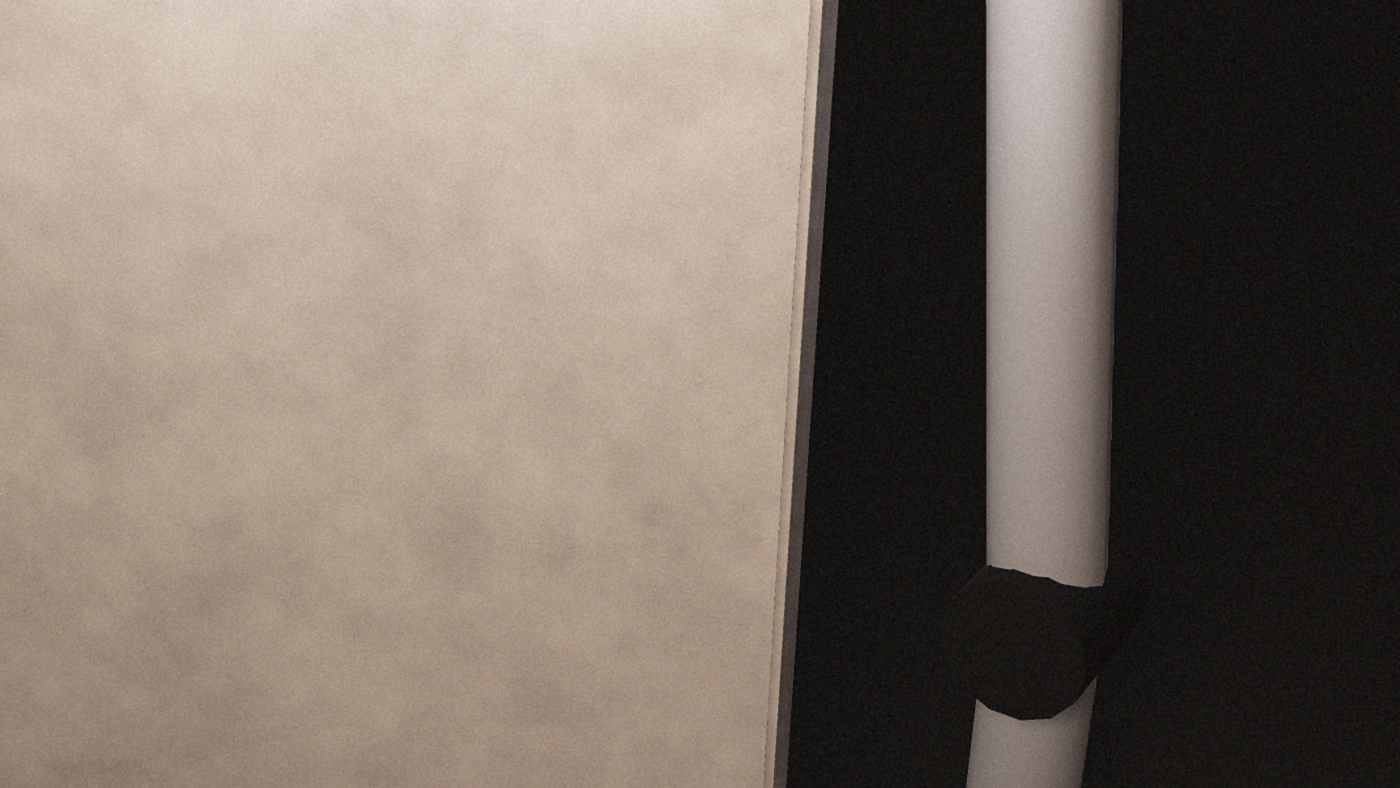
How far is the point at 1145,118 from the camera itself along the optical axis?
2.651 m

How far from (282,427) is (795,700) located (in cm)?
62.4

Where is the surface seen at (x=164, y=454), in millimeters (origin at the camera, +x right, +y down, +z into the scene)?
(-257, 29, 1005)

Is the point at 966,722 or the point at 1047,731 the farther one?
the point at 966,722

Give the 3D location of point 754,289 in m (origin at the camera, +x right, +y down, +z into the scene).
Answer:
(0.024, -0.047, 0.933)

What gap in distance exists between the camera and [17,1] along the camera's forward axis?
0.907m

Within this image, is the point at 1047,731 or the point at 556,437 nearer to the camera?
the point at 556,437

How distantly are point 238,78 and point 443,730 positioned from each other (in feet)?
1.152

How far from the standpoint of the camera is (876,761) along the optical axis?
4.773 ft

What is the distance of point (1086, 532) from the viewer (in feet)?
3.975

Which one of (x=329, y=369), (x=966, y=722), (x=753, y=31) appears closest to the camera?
(x=753, y=31)

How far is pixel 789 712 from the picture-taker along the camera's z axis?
4.294ft

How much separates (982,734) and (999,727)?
0.020 m

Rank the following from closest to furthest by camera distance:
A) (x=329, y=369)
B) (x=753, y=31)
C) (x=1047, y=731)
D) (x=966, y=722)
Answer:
(x=753, y=31) < (x=329, y=369) < (x=1047, y=731) < (x=966, y=722)

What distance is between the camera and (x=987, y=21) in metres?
1.122

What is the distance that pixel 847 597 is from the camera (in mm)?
1639

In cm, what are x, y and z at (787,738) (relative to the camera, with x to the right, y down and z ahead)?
(5.5, 21.6, 131.0)

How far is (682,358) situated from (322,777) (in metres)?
0.315

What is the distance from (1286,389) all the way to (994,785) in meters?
0.823

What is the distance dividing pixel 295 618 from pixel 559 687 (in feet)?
0.446

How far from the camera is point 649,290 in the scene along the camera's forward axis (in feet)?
3.079

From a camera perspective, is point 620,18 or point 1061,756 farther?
point 1061,756

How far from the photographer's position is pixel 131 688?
1072 millimetres
